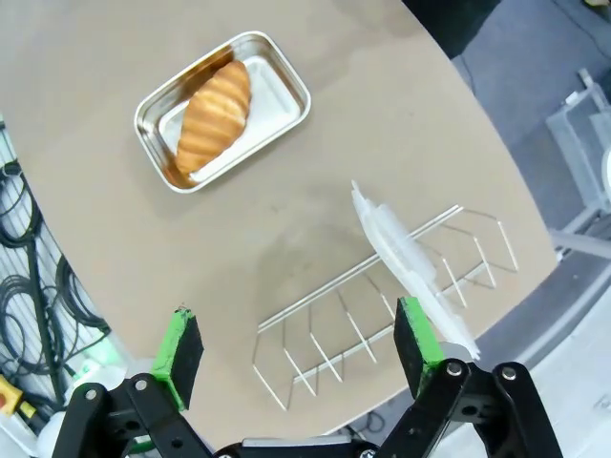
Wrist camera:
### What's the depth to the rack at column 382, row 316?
Roughly 43.3 centimeters from the viewpoint.

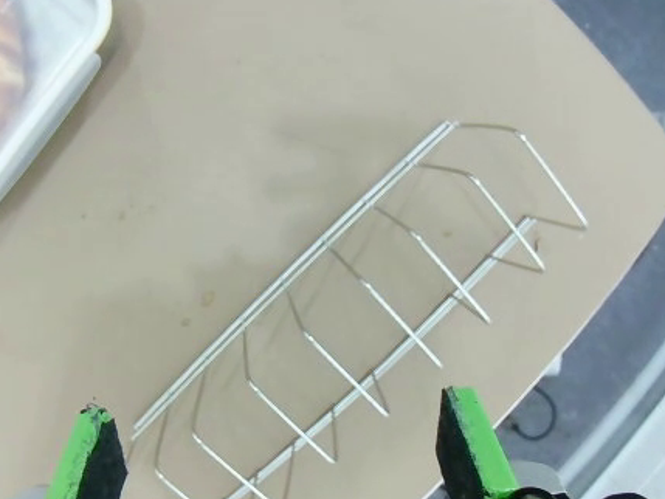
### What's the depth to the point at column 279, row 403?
Roughly 37.7 centimeters from the viewpoint.

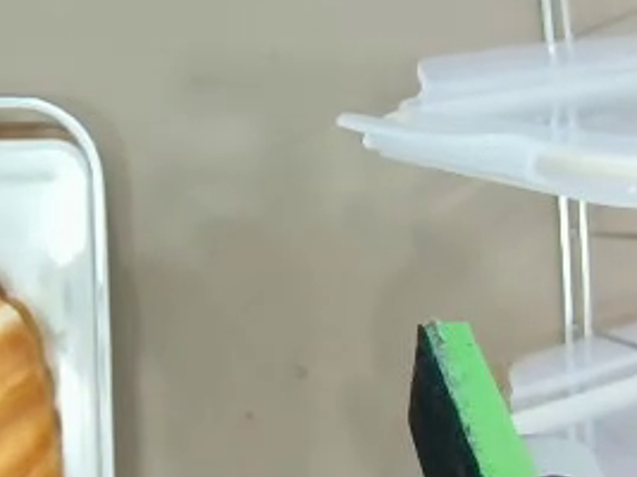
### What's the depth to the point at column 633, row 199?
Roughly 17.2 centimeters from the viewpoint.

